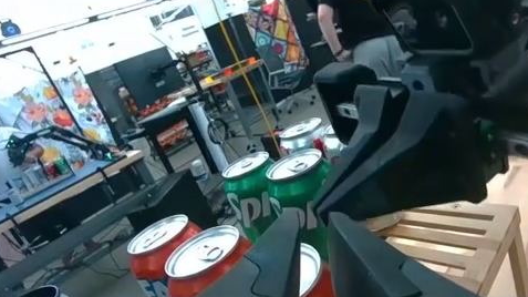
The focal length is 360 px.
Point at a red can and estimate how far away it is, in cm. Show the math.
Position in the image: (158, 239)
Edge pixels: (140, 284), (176, 215)
Size in the image = √((176 - 140)² + (284 - 215)²) = 78 px
Physical size ≈ 6.3 cm
Distance = focal length · physical size / size in the image = 360 · 6.3 / 78 = 29.1 cm
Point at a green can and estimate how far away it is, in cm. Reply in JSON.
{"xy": [245, 173], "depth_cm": 35.8}
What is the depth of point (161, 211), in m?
2.29
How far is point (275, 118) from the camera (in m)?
4.78
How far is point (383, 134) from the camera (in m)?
0.19
